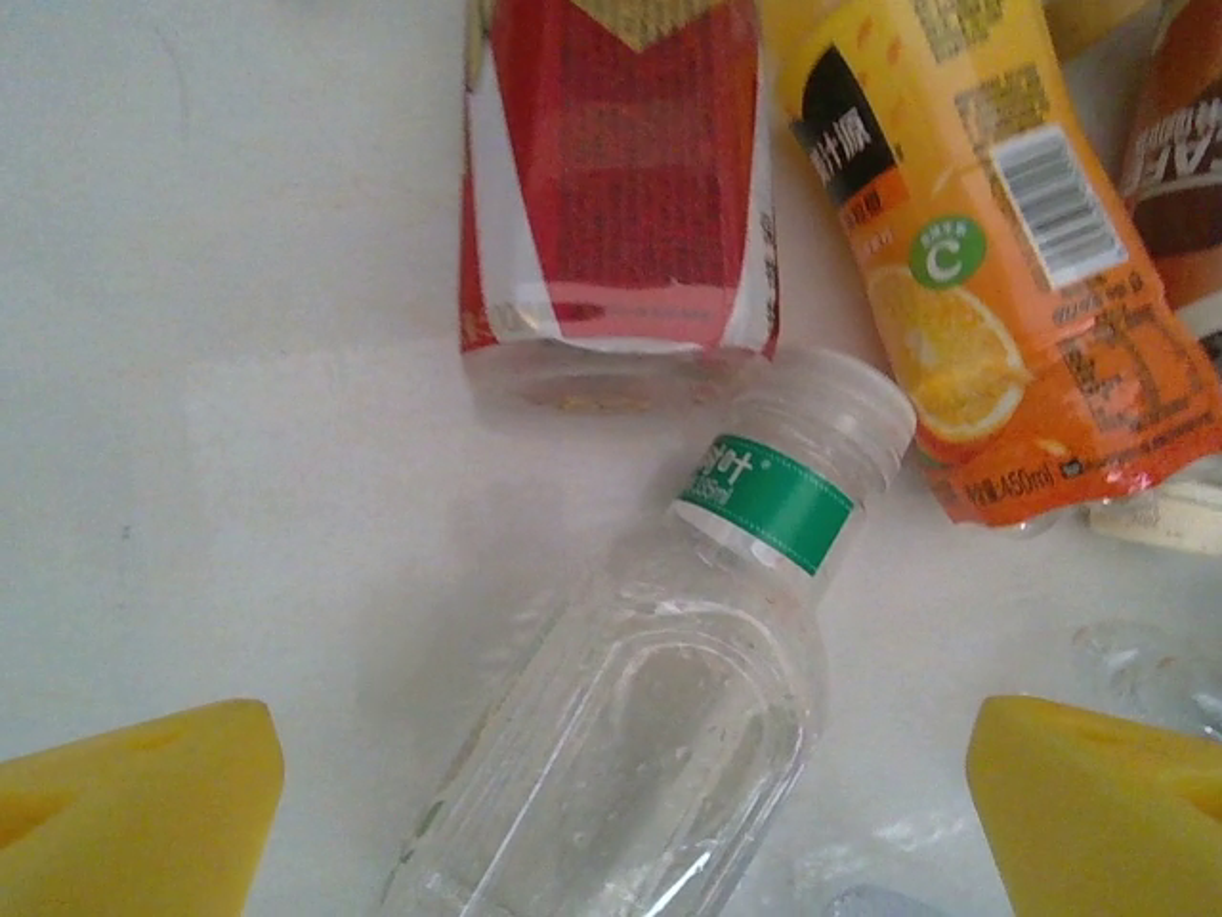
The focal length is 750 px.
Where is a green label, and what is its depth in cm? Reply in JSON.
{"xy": [749, 486], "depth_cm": 16.2}
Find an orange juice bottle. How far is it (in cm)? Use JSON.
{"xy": [1058, 386], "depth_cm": 15.7}
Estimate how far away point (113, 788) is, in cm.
6.9
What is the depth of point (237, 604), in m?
0.185
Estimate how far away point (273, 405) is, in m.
0.190
